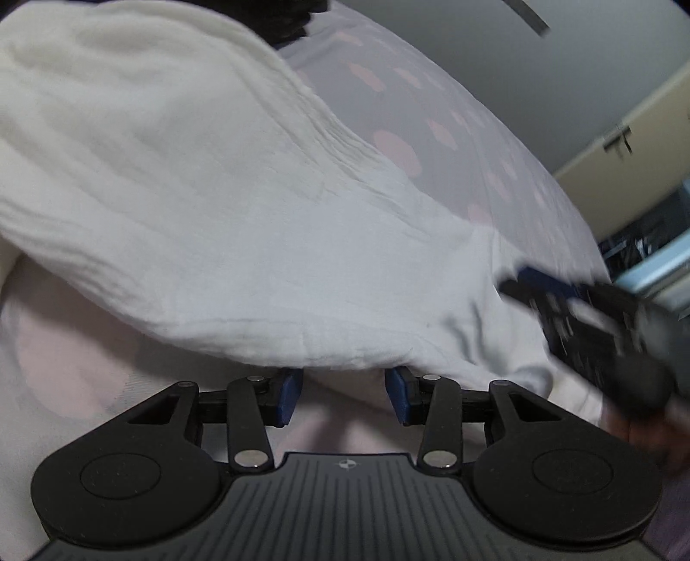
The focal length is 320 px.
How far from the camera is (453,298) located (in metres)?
0.266

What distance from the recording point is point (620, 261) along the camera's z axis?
10.324ft

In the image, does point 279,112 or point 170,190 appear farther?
point 279,112

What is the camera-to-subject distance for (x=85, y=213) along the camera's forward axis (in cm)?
10.6

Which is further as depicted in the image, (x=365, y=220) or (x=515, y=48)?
(x=515, y=48)

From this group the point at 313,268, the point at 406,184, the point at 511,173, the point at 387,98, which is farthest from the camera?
the point at 511,173

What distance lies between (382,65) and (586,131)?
1820 millimetres

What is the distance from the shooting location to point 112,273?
10.8 centimetres

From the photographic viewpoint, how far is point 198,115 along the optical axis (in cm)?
15.5

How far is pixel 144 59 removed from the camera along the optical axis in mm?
126

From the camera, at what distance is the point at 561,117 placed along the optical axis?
1424 millimetres

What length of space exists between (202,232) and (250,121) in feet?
0.289

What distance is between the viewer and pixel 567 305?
157 mm

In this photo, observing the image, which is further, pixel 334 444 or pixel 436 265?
pixel 436 265

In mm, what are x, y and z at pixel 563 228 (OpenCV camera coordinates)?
(583, -155, 702)

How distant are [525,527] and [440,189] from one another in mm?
359

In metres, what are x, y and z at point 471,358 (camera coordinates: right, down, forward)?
(0.102, 0.058, 0.241)

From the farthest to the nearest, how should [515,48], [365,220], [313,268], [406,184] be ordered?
[515,48]
[406,184]
[365,220]
[313,268]

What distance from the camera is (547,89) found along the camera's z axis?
4.366ft

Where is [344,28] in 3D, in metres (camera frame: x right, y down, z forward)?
(-0.001, -0.550, 0.520)

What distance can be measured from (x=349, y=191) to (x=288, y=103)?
8.8cm

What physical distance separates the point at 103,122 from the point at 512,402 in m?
0.215

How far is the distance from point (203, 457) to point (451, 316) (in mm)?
229
